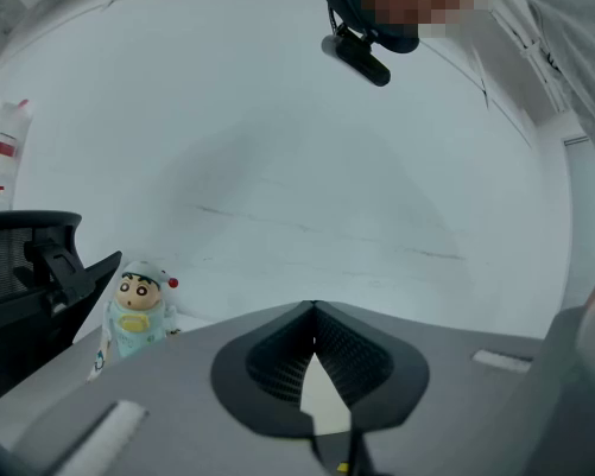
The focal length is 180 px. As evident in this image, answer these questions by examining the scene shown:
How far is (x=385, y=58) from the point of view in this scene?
0.44 m

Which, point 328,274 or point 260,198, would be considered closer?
point 260,198

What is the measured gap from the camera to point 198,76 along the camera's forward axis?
367 mm

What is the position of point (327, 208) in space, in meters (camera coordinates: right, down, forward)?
(0.082, -0.082, 0.485)

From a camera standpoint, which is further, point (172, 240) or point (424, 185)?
point (424, 185)

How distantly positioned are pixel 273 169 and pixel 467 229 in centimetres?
84.5

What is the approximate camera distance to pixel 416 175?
1.705 feet

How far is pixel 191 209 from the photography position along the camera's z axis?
42.9cm

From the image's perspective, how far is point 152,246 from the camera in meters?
0.42

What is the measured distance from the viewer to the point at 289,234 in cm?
47.8

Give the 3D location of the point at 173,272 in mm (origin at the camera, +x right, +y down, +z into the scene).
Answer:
(-334, 101, 443)

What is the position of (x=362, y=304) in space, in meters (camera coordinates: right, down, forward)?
(0.205, 0.218, 0.546)

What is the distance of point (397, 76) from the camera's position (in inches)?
17.88

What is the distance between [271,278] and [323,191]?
0.28m

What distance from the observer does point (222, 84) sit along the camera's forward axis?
0.38 m

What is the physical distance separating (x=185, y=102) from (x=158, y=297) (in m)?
0.50

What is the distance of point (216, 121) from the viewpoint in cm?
40.2

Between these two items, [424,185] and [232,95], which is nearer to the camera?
[232,95]

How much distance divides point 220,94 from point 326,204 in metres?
0.44

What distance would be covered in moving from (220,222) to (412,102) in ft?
2.59

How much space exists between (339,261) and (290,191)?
9.56 inches
